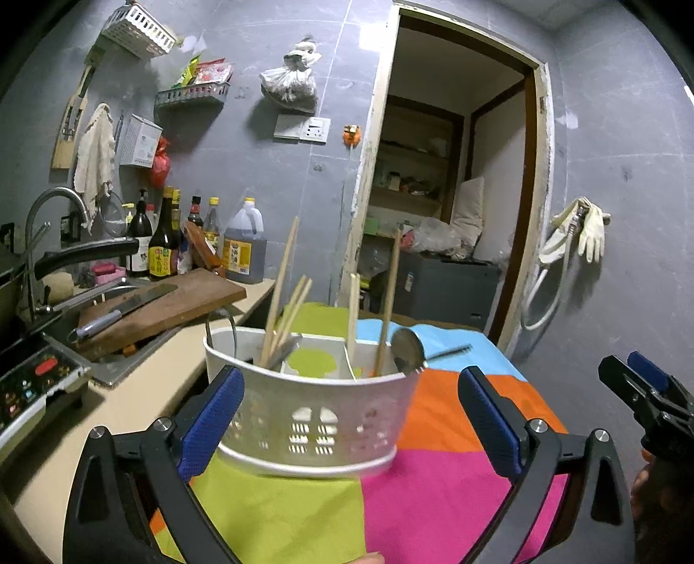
(1) Work out how far the cutting board at (174,304) is from the camera's viewpoint. I need it in inches. Digits only.
Solution: 17.2
(2) Tell me whether the metal spoon at (408,349) is closer to the camera than the white perforated utensil caddy at (312,412). Write 1 for yes and 0 for no.
Solution: 0
(3) The striped cloth at (434,495) — depth, in inches? Digits only.
Solution: 7.9
(4) Depth estimate for the doorway at (447,208), please. I need it in inches. Digits only.
Solution: 77.6
(5) When you look at this photo, can you tell me which of the two, point (454,75) or the counter at (143,391), is positioned farther away from the camera that took it?
Solution: point (454,75)
(6) By how much does the camera's distance to the knife at (122,310) exceed its distance to point (414,432), in inches? Digits only.
Solution: 3.5
(7) What's the distance to point (384,201) from the camera position, in inches? Digits only.
Solution: 81.1
(8) Kindly provide the distance between the counter at (143,391) and the cutting board at (174,304). I need it in inches. Digits only.
Solution: 9.2
